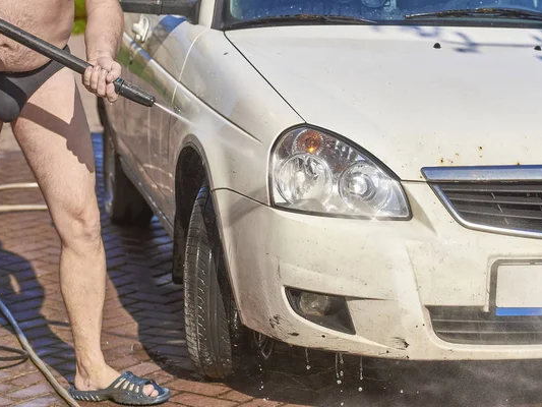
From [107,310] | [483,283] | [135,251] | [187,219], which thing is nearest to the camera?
[483,283]

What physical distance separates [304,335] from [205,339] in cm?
95

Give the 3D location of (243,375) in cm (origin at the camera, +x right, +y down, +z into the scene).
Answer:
(-10, 65, 924)

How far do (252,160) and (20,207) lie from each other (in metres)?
7.68

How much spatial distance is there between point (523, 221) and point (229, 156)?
1.11 metres

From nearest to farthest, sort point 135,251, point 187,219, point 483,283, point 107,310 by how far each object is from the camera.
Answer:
point 483,283
point 187,219
point 107,310
point 135,251

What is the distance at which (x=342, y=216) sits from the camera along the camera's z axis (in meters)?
7.53

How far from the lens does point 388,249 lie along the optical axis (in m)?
7.39

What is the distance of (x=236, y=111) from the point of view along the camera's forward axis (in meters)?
8.24

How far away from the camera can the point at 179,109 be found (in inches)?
371

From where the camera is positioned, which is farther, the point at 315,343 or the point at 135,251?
the point at 135,251

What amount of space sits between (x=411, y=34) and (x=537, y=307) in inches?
76.1

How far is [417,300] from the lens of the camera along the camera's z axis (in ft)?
24.4

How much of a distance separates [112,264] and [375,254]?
233 inches

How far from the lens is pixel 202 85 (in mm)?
8946

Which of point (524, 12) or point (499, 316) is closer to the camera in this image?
point (499, 316)

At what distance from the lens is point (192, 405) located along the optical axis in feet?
28.5

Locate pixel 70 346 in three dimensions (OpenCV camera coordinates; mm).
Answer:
(-834, 595, 10267)

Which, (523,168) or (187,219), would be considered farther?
(187,219)

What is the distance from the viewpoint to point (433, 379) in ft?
30.0

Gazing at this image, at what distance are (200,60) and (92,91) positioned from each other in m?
1.40

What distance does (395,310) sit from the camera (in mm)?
7488

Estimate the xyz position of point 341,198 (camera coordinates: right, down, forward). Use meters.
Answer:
(0.22, -0.01, 7.63)
